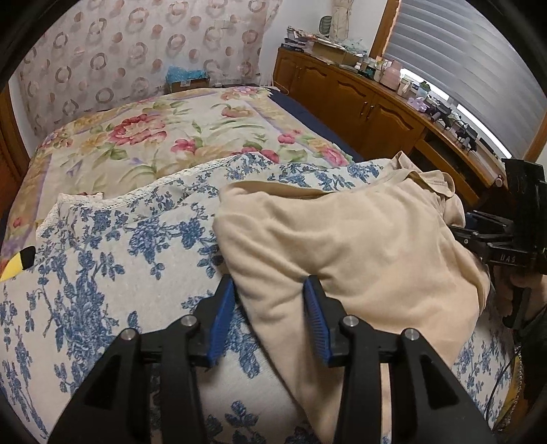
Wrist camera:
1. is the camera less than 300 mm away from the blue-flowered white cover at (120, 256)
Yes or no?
yes
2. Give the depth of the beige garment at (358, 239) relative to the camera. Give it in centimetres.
approximately 12.3 cm
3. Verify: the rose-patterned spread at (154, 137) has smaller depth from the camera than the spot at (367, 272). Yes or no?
no
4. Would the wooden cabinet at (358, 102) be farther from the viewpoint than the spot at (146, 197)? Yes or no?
yes
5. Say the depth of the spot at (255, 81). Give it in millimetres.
approximately 1660 mm
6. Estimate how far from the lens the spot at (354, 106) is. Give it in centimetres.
approximately 119.1 cm
